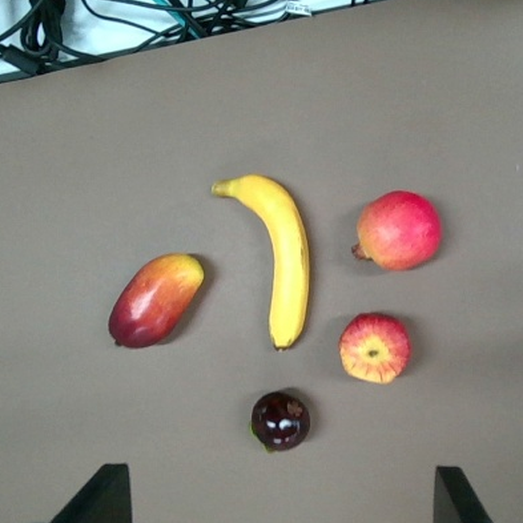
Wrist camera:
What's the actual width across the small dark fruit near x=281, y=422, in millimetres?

roughly 58 mm

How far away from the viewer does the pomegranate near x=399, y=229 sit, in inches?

18 in, roughly.

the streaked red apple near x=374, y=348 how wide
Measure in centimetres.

Best guess: 7 cm.

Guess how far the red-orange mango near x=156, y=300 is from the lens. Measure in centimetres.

About 53 cm.

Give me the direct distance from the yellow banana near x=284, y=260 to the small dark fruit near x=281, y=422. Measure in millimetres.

roughly 162 mm

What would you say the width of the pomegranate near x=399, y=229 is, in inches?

I'd say 3 in.

